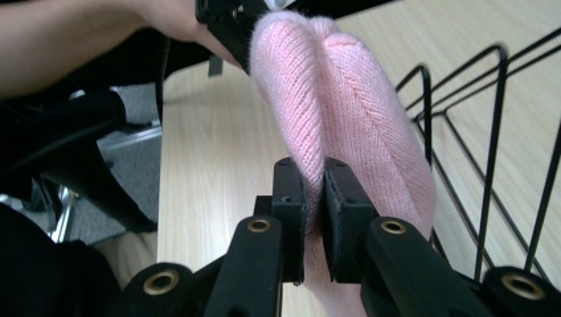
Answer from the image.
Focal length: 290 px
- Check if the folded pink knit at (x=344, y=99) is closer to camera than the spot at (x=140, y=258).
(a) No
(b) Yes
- (b) Yes
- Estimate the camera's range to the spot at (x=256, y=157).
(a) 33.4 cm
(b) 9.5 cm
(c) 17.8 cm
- (a) 33.4 cm
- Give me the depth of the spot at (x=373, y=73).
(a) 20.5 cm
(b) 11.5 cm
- (b) 11.5 cm
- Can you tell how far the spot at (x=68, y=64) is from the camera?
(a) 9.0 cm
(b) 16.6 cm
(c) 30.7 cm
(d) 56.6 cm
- (c) 30.7 cm
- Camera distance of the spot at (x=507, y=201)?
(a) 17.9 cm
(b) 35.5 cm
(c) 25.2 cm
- (c) 25.2 cm
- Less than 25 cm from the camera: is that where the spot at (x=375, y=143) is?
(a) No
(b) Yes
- (b) Yes
